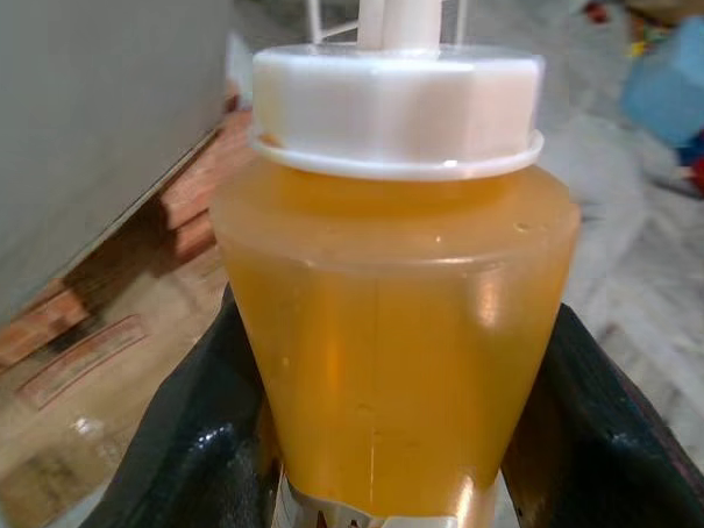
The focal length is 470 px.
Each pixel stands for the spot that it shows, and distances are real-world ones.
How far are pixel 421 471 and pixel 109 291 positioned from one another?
0.800m

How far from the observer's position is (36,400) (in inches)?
26.24

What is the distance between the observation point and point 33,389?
2.201 ft

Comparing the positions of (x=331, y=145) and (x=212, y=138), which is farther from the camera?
(x=212, y=138)

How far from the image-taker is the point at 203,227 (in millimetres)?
748

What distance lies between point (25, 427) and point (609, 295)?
1096 mm

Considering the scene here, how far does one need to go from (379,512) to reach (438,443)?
1.4 cm

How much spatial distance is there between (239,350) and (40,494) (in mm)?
755

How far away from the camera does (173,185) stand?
0.644m

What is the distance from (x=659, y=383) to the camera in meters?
0.978

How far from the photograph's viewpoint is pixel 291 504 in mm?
69

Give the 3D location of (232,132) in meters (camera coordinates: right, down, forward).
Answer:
(-0.181, -0.199, 0.699)

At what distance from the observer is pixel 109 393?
69.6cm

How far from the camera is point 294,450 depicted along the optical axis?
6.4cm

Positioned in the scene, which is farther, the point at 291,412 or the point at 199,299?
the point at 199,299

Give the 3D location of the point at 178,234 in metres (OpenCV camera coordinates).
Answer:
(-0.265, -0.045, 0.712)
